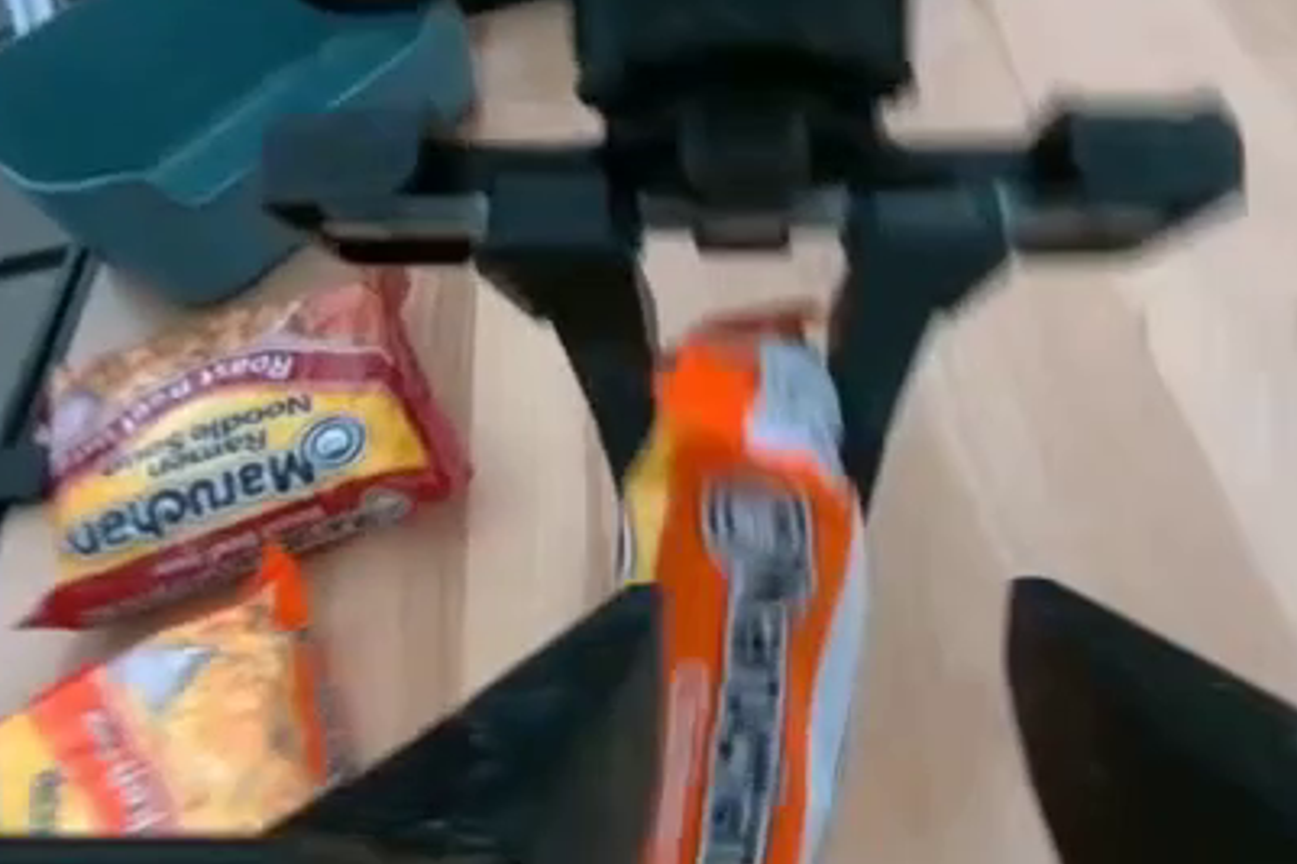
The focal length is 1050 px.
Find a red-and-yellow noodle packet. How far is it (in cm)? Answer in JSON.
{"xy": [250, 435], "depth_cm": 33.9}
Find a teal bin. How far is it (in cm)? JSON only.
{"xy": [121, 108], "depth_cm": 48.1}
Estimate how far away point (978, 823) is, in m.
0.265
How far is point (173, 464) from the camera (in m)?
0.334
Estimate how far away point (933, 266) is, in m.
0.187
